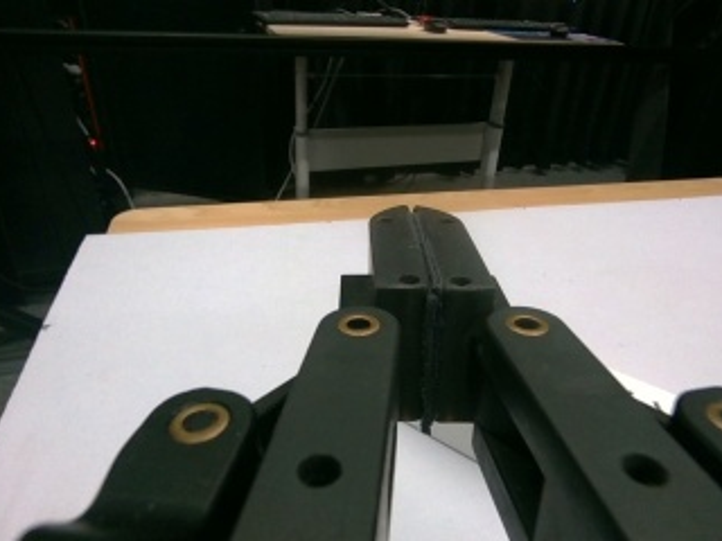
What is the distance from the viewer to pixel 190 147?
1941mm

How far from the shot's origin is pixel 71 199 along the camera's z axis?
1347mm

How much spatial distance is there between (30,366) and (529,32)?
1617 mm

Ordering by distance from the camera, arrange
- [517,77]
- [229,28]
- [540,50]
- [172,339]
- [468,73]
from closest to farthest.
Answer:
[172,339] < [540,50] < [229,28] < [468,73] < [517,77]

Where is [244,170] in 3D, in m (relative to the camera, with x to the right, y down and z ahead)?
(-0.467, -0.406, 1.996)

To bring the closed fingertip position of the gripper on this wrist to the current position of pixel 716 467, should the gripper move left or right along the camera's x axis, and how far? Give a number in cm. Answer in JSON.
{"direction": "right", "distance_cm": 2.7}

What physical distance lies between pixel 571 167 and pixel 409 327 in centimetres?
303.9

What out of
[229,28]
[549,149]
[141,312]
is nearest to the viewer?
[141,312]

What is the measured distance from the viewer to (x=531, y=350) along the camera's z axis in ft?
0.231

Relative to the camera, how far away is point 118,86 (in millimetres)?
1813

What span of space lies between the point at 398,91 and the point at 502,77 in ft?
1.771

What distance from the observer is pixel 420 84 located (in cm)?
224.4

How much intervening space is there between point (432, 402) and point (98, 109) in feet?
6.922

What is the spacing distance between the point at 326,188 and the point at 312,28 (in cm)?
91.9

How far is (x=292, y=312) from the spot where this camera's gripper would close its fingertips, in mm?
233

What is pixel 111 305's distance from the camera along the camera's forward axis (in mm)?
332

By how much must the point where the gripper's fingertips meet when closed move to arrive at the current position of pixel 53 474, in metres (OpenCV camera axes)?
(-0.150, 0.089, 0.109)

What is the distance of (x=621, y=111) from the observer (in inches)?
106.45

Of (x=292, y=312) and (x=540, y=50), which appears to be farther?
(x=540, y=50)

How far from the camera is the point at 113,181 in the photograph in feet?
5.999

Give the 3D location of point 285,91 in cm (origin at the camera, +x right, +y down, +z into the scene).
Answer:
(-29.3, -70.0, 191.9)

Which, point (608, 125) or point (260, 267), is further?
point (608, 125)

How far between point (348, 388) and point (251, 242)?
370mm

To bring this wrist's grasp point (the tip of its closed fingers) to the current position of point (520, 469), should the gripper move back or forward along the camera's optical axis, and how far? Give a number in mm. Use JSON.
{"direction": "back", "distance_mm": 38}

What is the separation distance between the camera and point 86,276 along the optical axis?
363 mm

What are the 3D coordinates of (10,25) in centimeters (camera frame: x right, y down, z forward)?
(-79.6, -55.6, 113.2)
